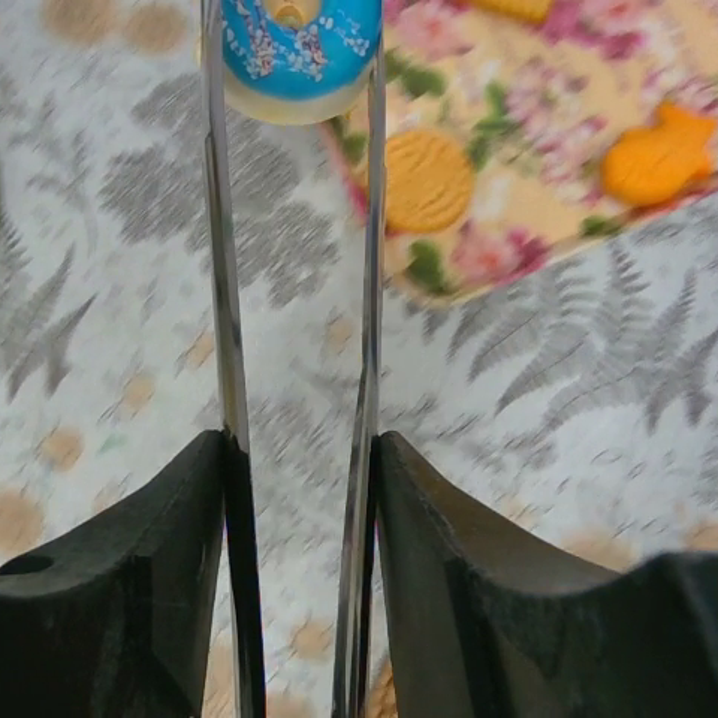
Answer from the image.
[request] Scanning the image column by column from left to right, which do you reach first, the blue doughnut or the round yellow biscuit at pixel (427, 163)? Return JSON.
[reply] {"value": "the blue doughnut"}
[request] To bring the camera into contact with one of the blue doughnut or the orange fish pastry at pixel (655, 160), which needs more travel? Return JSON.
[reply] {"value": "the orange fish pastry"}
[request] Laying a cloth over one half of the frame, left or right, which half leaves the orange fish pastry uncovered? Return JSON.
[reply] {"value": "left"}
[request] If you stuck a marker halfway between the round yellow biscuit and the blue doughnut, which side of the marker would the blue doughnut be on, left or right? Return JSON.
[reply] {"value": "left"}
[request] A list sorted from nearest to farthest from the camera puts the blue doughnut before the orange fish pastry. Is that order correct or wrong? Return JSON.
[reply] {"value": "correct"}
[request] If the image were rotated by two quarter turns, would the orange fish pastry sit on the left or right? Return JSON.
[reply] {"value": "left"}
